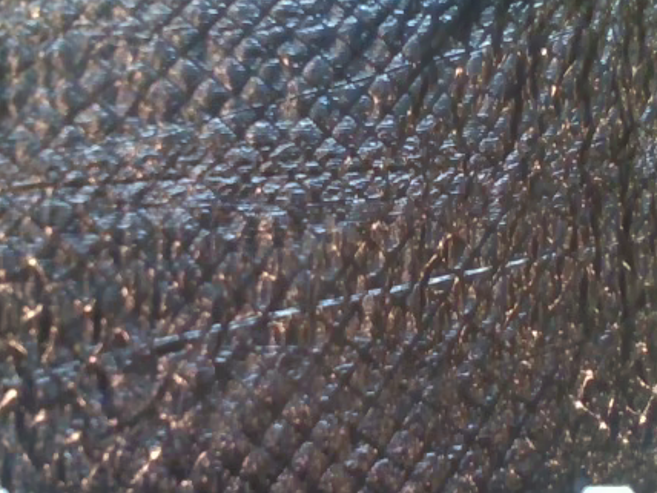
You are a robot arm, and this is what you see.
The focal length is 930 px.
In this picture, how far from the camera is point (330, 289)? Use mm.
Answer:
242 mm
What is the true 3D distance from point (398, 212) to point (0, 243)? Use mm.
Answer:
102 mm
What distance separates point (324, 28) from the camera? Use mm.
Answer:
264 mm
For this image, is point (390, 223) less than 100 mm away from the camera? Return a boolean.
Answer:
false
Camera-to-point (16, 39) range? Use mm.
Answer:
240 mm
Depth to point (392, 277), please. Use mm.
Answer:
247 mm
